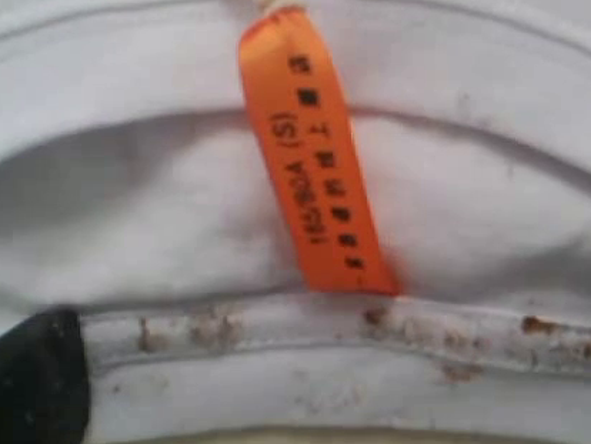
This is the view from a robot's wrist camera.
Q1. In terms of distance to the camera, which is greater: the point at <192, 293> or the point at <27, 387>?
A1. The point at <192, 293>

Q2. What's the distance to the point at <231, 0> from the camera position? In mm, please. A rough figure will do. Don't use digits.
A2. One hundred ten millimetres

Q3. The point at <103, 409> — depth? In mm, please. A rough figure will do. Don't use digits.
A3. One hundred thirty millimetres

